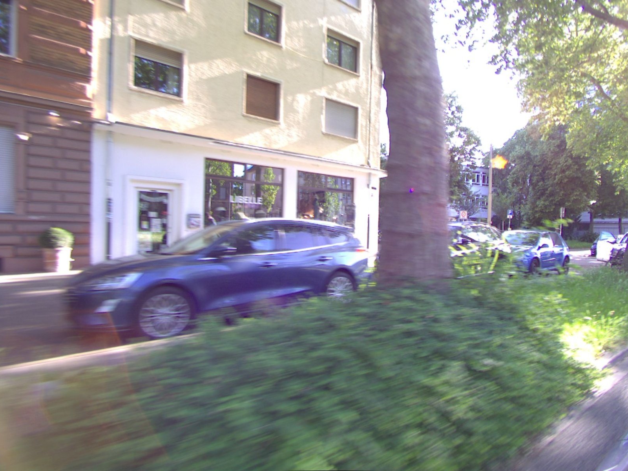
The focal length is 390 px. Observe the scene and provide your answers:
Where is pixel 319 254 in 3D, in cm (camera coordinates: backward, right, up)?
(-595, 9, -27)

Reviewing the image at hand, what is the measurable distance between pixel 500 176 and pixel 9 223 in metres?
62.4

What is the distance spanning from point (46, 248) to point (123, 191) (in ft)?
8.25

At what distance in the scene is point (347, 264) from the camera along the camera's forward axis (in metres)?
6.25

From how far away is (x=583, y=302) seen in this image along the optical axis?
6425mm

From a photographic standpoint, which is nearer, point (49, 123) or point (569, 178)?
point (49, 123)

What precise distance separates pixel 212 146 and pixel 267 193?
11.4 meters

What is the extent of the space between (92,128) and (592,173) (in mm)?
44224

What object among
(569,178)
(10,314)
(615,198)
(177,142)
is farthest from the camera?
(615,198)

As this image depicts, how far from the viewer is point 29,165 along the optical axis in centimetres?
1052

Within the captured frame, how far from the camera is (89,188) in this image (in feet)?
37.1

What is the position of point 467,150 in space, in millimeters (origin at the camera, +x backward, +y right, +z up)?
(-33089, 13312, 7100)

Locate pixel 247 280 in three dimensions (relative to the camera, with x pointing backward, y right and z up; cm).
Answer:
(-525, -88, -57)

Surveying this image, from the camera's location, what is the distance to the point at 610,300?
6.29 meters

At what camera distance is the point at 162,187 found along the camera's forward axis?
12.9m

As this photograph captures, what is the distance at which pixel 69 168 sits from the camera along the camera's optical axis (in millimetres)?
11043

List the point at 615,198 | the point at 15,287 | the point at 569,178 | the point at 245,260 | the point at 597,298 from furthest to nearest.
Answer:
the point at 615,198 → the point at 569,178 → the point at 15,287 → the point at 597,298 → the point at 245,260

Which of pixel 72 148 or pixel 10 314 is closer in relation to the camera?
pixel 10 314

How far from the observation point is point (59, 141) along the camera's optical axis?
10857mm

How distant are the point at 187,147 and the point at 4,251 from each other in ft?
18.3

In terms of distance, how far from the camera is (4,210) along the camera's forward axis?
10390mm

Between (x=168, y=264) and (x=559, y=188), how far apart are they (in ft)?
139

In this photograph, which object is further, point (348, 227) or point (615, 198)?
point (615, 198)
